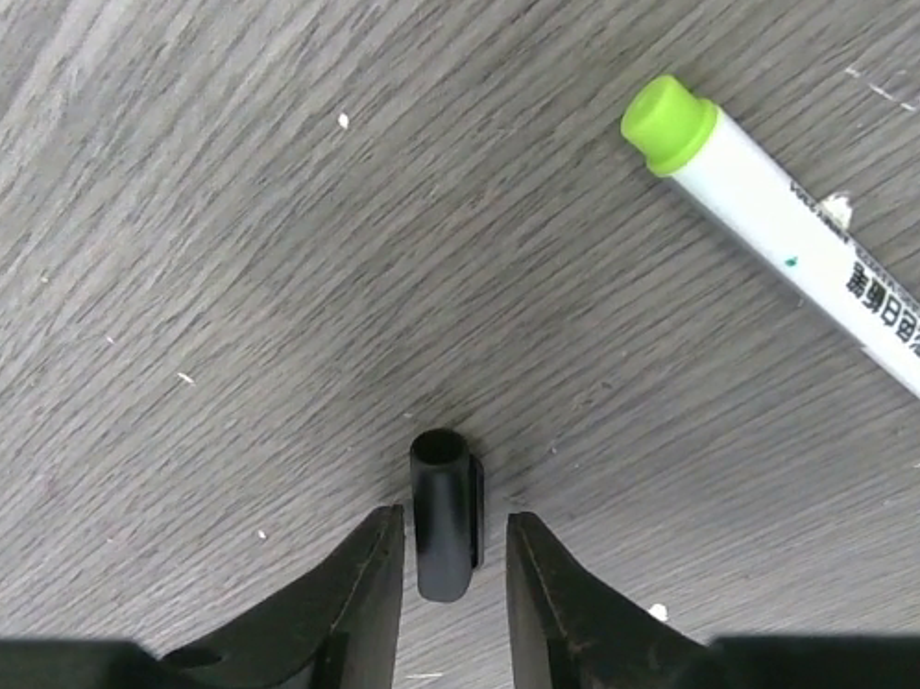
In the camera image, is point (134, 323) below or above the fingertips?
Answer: above
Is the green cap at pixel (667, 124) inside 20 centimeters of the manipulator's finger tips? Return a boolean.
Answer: true
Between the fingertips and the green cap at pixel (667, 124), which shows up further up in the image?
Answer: the green cap at pixel (667, 124)
